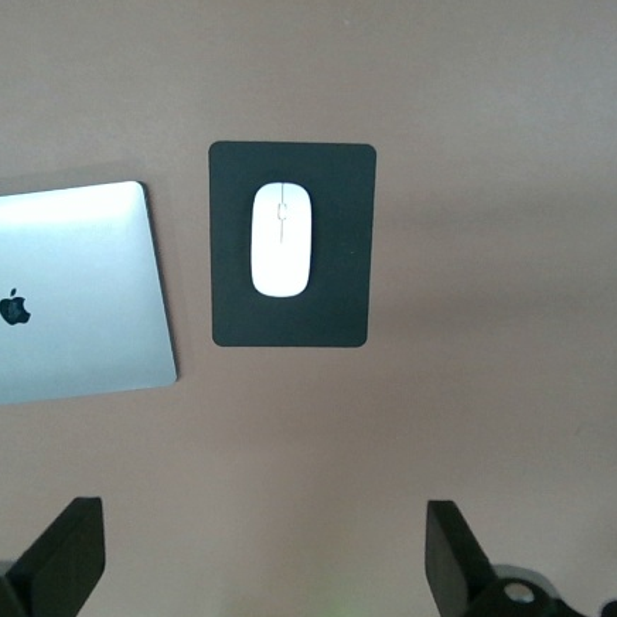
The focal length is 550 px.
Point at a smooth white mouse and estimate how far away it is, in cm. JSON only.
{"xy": [283, 215], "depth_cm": 53.5}
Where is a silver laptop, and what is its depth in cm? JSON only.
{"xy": [26, 296], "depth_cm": 55.4}
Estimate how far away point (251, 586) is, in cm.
67.0
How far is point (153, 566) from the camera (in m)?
0.655
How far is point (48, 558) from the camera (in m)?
0.118
